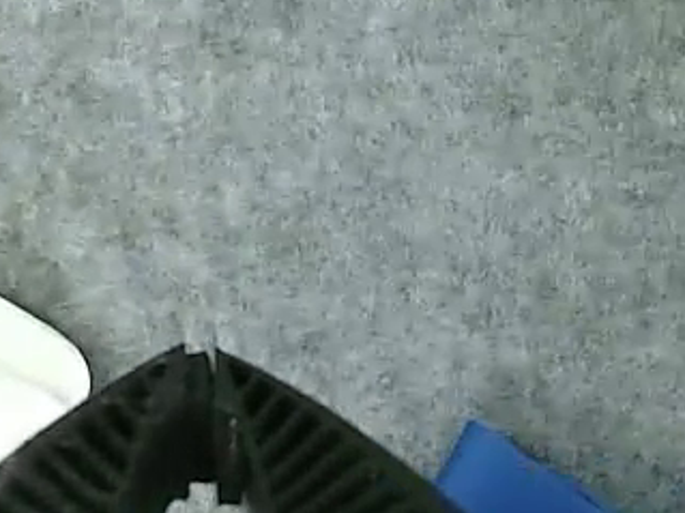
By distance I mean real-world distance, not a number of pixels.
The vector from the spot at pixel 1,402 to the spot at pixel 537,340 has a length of 5.3 in.
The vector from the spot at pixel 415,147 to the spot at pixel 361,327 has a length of 1.8 in.
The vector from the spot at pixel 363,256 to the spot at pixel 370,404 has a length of 1.5 in.
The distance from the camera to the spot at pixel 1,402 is 9.3 in.
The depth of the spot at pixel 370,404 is 9.8 in.
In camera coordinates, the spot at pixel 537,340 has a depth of 9.9 in.
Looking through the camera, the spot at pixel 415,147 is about 9.5 in away.
